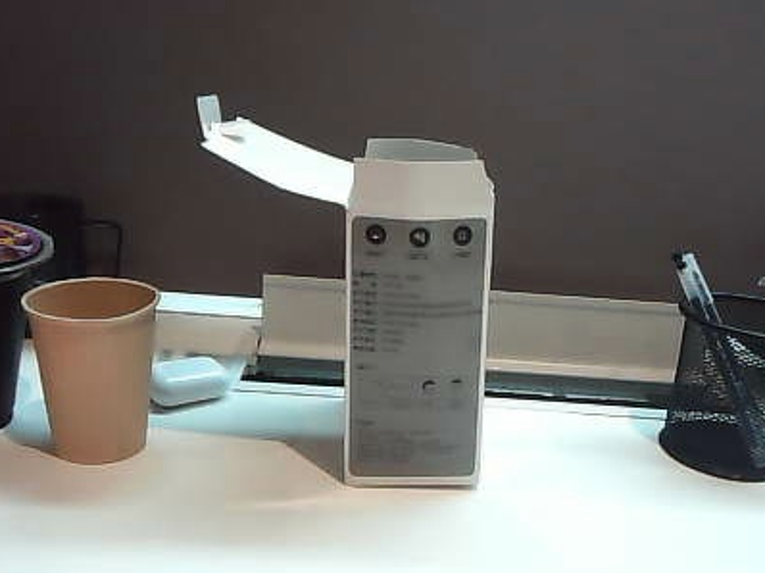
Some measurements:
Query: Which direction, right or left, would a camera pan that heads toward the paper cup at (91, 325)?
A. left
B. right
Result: A
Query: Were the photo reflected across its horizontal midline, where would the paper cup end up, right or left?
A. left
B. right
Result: A
